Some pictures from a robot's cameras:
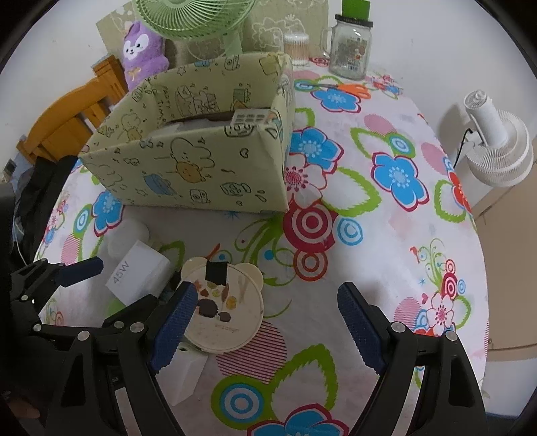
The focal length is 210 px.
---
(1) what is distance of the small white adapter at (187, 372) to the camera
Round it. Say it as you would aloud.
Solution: Eleven centimetres.
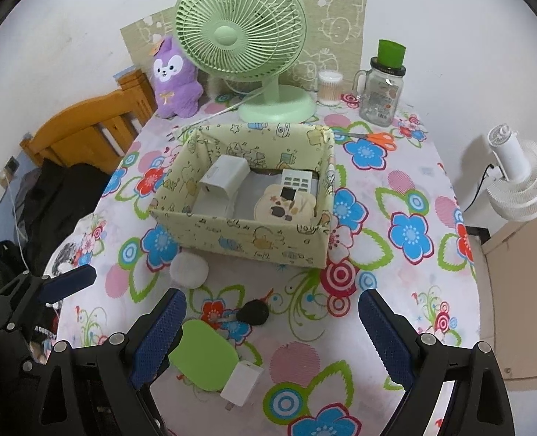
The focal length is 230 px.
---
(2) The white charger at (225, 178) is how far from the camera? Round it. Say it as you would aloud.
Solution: Twenty-eight centimetres.
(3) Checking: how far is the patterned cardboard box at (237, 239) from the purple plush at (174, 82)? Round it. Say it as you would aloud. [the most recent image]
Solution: Forty-two centimetres.
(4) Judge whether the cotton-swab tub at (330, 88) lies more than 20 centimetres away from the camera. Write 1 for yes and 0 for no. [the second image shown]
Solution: 1
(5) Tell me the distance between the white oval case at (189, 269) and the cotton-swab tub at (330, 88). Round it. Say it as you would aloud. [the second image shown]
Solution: Forty-five centimetres.
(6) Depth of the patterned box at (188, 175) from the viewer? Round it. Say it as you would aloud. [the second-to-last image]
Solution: Fourteen centimetres.
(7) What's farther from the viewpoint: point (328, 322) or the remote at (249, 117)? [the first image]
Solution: The remote at (249, 117).
